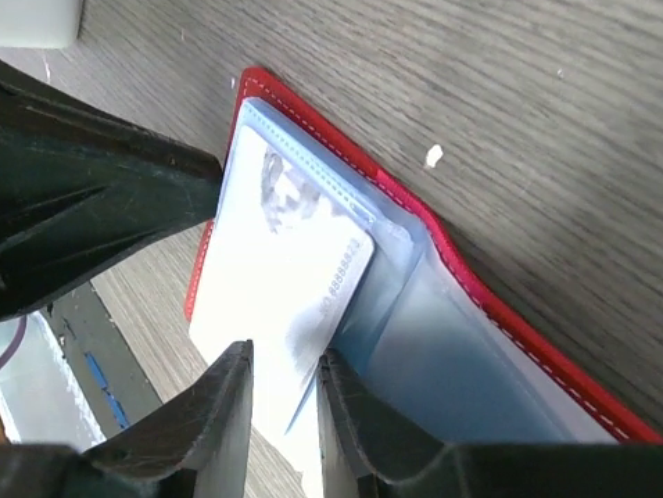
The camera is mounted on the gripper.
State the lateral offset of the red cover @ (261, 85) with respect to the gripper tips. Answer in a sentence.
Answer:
Laterally, the red cover @ (261, 85) lies away from the gripper tips by 0.7 centimetres left.
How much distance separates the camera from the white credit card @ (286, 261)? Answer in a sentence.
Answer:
From the viewpoint of this photo, the white credit card @ (286, 261) is 15.2 centimetres away.
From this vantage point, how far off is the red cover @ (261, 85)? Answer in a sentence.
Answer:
Looking through the camera, the red cover @ (261, 85) is about 15.7 centimetres away.
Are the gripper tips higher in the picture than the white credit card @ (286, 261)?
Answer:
No.
